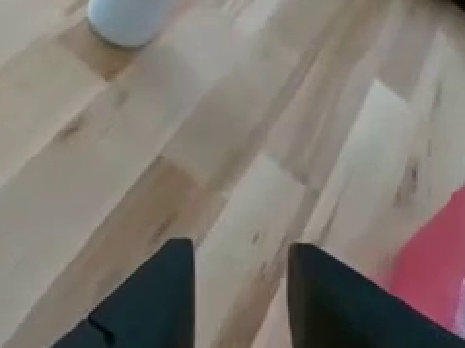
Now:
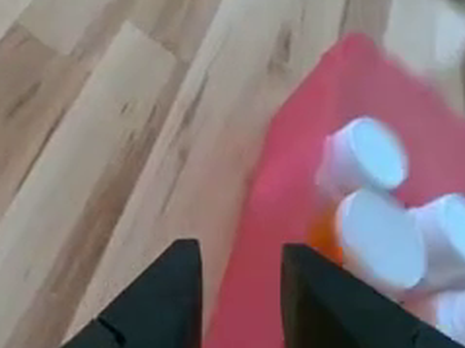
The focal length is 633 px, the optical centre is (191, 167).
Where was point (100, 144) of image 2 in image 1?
[232, 273]
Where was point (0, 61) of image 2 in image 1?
[145, 190]
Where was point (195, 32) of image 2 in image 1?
[324, 163]
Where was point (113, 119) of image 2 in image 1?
[245, 249]
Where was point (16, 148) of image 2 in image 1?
hidden
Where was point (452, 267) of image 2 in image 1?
out of view
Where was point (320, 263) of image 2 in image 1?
on the gripper
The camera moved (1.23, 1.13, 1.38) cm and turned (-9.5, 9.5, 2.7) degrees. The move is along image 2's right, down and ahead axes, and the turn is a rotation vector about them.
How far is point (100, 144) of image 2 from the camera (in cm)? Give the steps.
In image 1: (232, 273)
Lens distortion: small
Corrected for the turn = (232, 273) rotated by (9.5, -9.5, -2.7) degrees = (129, 167)
Shift in x = 129 - 100 = 29 px
Pixels from centre = 129 - 191 = -62 px
Depth = (focal length · move right - pixels from centre · move ahead) / shift = (633 · 1.23 - (-62) · 1.38) / 29 = (778.59 - (-85.56)) / 29 = 864.15 / 29 = 29.8 cm
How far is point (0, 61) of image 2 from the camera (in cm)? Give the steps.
In image 1: (145, 190)
Lens distortion: small
Corrected for the turn = (145, 190) rotated by (9.5, -9.5, -2.7) degrees = (35, 88)
Shift in x = 35 - 0 = 35 px
Pixels from centre = 35 - 191 = -156 px
Depth = (focal length · move right - pixels from centre · move ahead) / shift = (633 · 1.23 - (-156) · 1.38) / 35 = (778.59 - (-215.28)) / 35 = 993.87 / 35 = 28.4 cm
